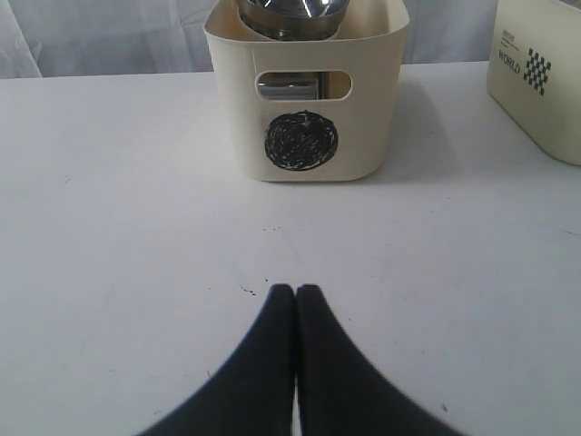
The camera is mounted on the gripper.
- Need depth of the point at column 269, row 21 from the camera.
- approximately 0.439m
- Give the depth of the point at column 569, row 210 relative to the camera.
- approximately 0.393m
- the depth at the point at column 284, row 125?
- approximately 0.396m
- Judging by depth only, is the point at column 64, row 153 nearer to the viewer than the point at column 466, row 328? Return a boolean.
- false
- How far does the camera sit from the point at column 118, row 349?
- approximately 0.292m
